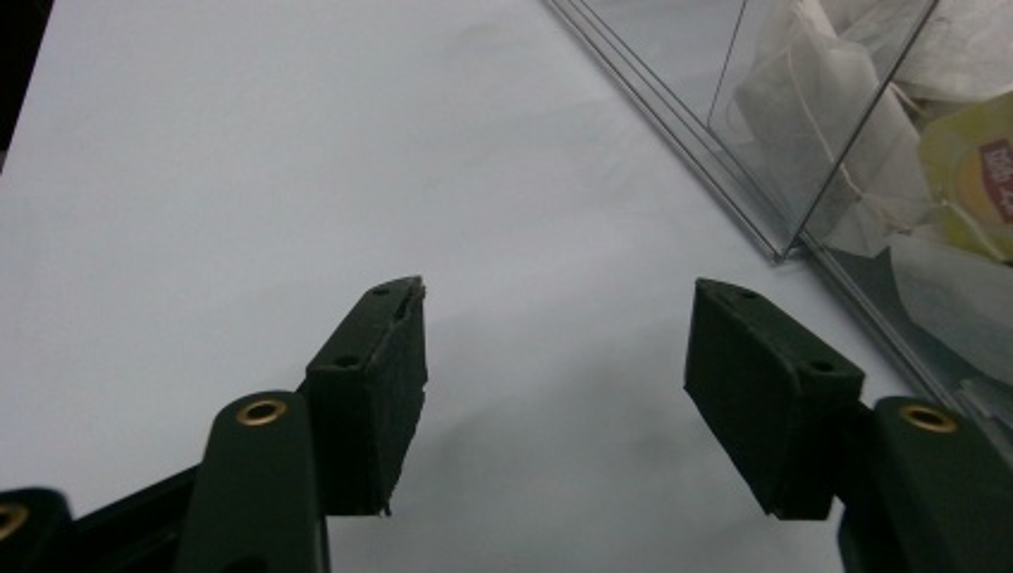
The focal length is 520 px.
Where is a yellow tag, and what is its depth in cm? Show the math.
Position in the image: (966, 149)
Edges: (966, 108), (966, 247)
Size in pixels = 247 − 108 = 139 px
True size ≈ 2.5 cm
Depth = focal length × true size ÷ size in pixels = 520 × 2.5 ÷ 139 = 9.4 cm
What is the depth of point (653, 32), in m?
0.22
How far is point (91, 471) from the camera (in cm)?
11.6
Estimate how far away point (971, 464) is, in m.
0.05
